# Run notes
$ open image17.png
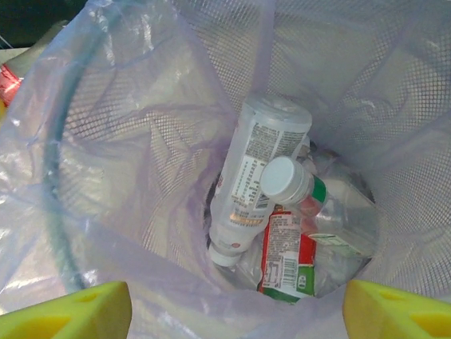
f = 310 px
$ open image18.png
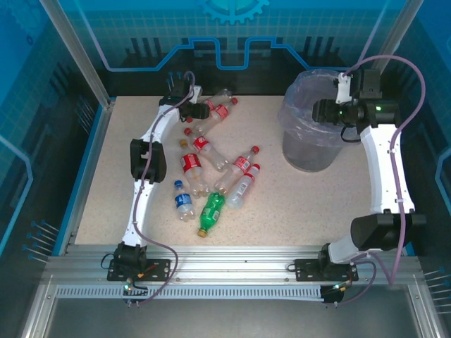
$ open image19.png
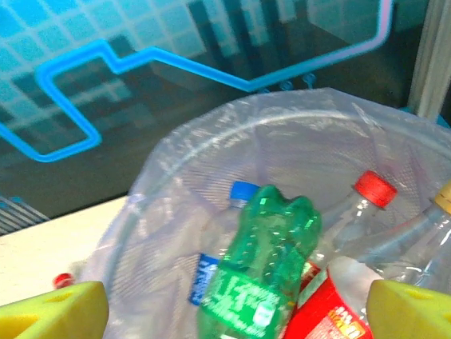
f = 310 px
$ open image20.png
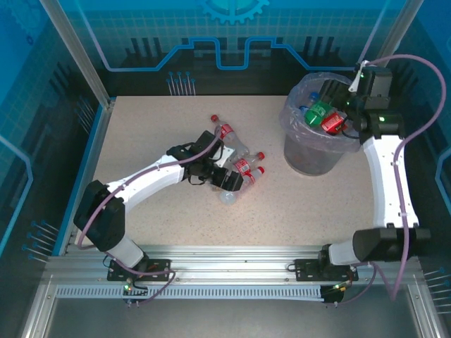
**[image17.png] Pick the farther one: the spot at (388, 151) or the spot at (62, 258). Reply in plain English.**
Looking at the spot at (388, 151) and the spot at (62, 258), the one further back is the spot at (388, 151).

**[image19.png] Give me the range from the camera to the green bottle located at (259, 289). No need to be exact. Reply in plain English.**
The picture puts the green bottle located at (259, 289) at a depth of 8 inches.

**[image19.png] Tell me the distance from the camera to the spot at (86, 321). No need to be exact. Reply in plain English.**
The camera is separated from the spot at (86, 321) by 3 inches.

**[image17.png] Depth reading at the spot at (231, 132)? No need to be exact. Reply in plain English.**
The picture puts the spot at (231, 132) at a depth of 13 inches.

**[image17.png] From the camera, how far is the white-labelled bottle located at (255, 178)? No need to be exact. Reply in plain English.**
Relative to the camera, the white-labelled bottle located at (255, 178) sits at a depth of 12 inches.

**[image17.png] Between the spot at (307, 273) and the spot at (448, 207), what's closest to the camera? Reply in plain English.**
Of the spot at (307, 273) and the spot at (448, 207), the one in front from the camera's view is the spot at (448, 207).

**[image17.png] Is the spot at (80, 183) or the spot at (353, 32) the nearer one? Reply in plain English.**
Comparing how far the spot at (80, 183) and the spot at (353, 32) are from the camera, the nearer is the spot at (80, 183).

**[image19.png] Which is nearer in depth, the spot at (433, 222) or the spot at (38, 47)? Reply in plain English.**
Of the spot at (433, 222) and the spot at (38, 47), nearest the camera position is the spot at (433, 222).

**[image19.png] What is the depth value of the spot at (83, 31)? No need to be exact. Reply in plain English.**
The distance between the lens and the spot at (83, 31) is 16 inches.

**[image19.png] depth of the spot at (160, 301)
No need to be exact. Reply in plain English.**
The z-distance from the camera to the spot at (160, 301) is 10 inches.

